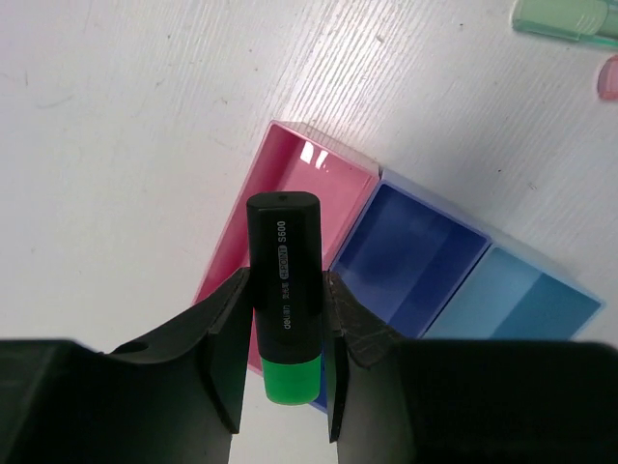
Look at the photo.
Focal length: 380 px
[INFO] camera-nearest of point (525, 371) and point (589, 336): point (525, 371)
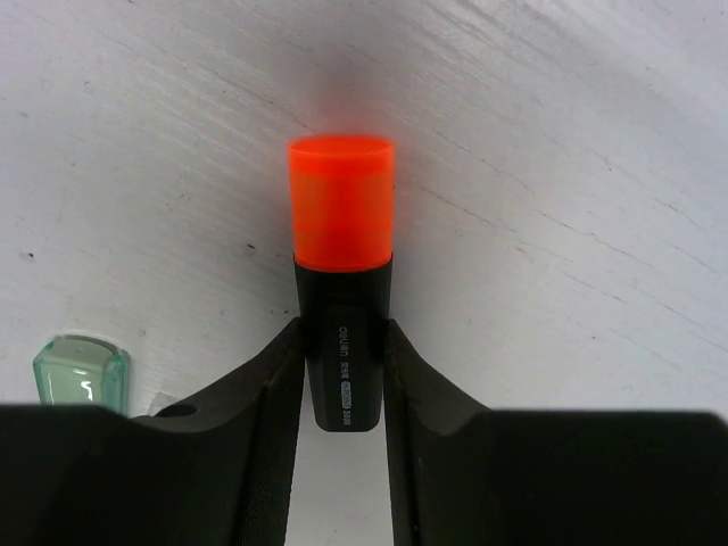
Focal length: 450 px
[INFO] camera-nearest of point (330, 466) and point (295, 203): point (295, 203)
